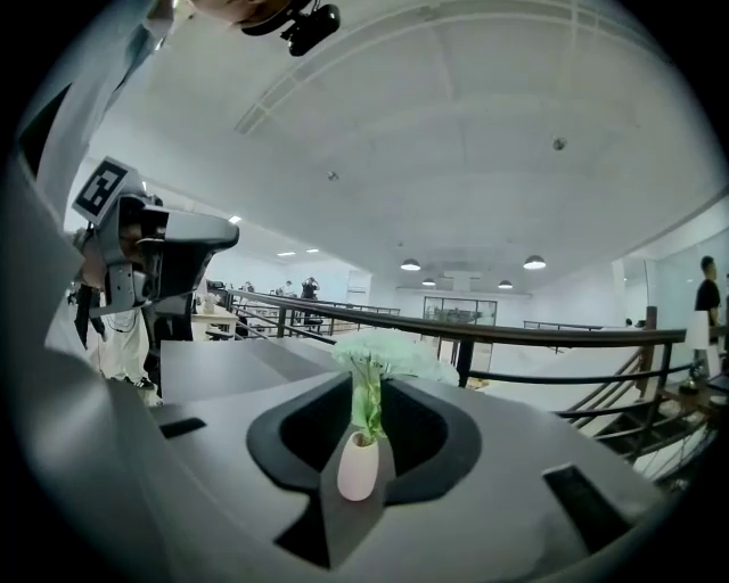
foreground pick, the spot at pixel (297,139) vs the spot at pixel (440,171) - The spot at pixel (297,139).
deeper object, the spot at pixel (453,227) vs the spot at pixel (394,194) - The spot at pixel (453,227).
direct distance the spot at pixel (453,227)–the spot at pixel (440,171) - 2.03 metres.
the spot at pixel (303,133) depth (from camera) - 2.16 metres.
the spot at pixel (223,167) z distance from camera - 1.88 metres.
viewer distance to the spot at pixel (254,171) - 2.27 metres.
est. distance the spot at pixel (254,171) to the spot at pixel (297,139) - 0.91 metres.
